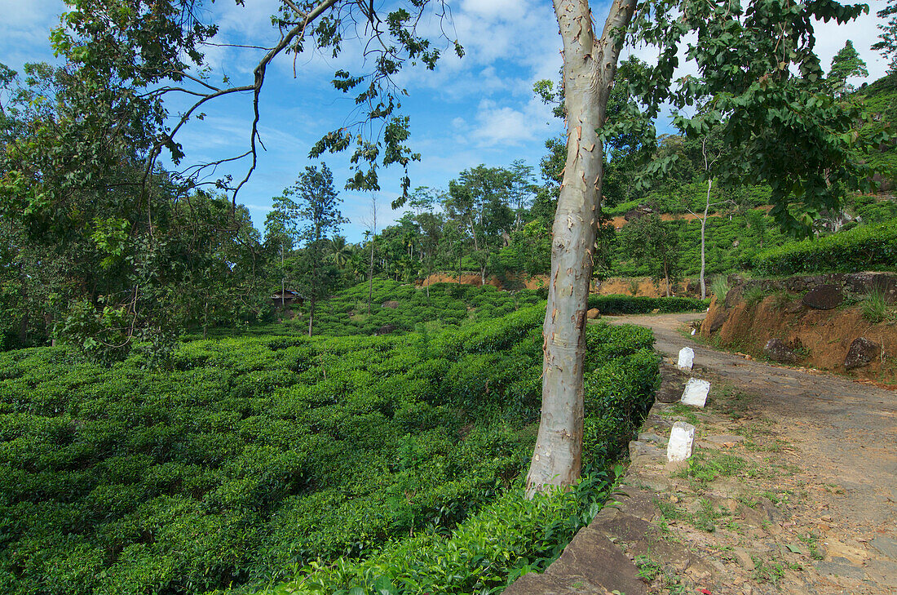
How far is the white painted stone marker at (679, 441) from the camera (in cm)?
361.1
